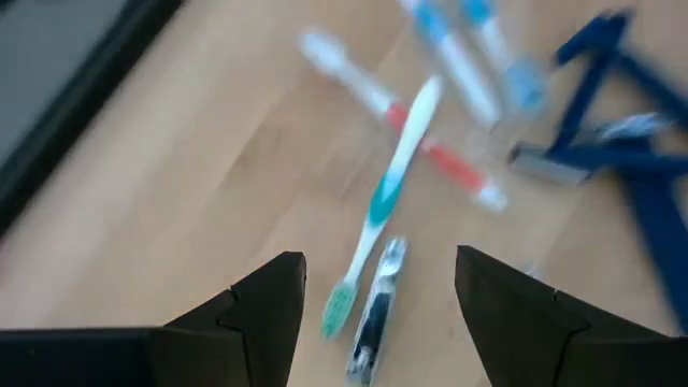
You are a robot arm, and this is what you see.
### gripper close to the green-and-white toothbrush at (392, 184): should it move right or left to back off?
Left

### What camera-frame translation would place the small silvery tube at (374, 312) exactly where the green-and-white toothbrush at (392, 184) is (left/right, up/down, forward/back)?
Right 1.1 cm, then up 6.8 cm, then forward 0.9 cm

